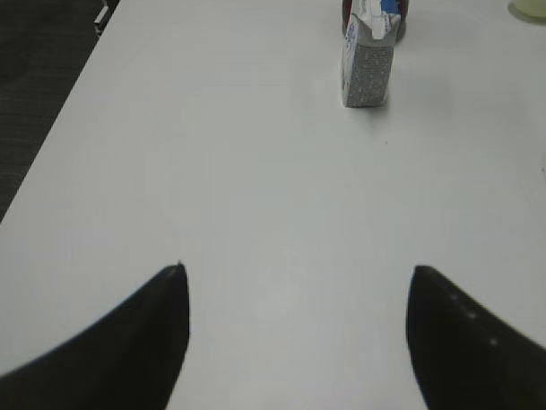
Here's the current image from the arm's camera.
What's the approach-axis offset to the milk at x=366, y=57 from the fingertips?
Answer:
Approximately 28.4 cm.
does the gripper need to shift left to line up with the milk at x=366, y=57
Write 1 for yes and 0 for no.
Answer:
0
